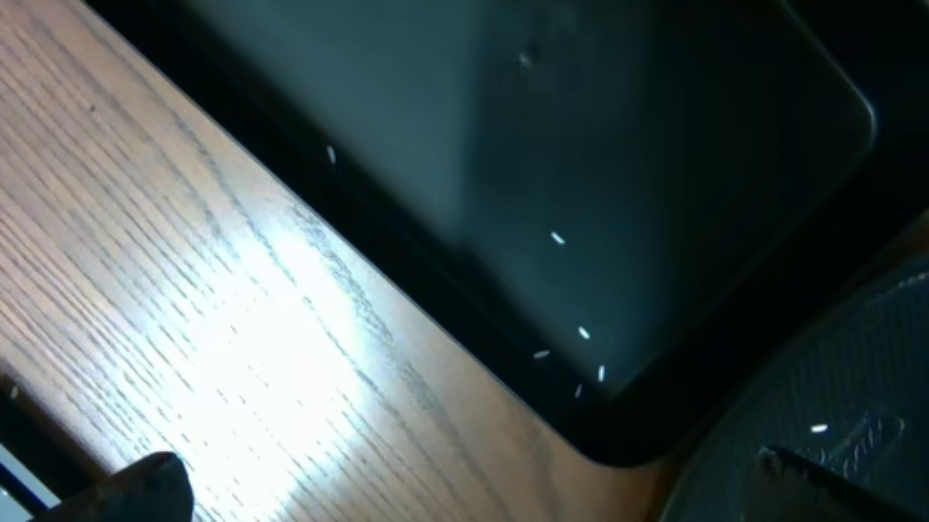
Operator: Need the left-right offset of the black tray located at [619, 136] wrt the fingertips.
Robot: 59 millimetres right
Operator: how much further forward from the fingertips to the black tray located at [619, 136]
Robot: Roughly 160 millimetres
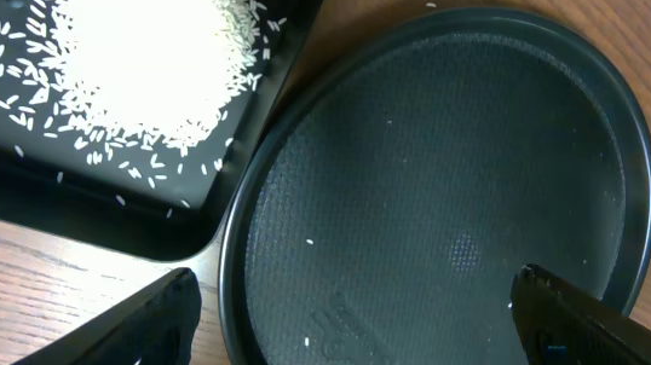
Operator: Need the left-right offset of the black tray located at [17, 195] wrt the fingertips.
Robot: 176 millimetres left
Operator: how much further forward from the fingertips to the black tray located at [17, 195]
Robot: Roughly 99 millimetres
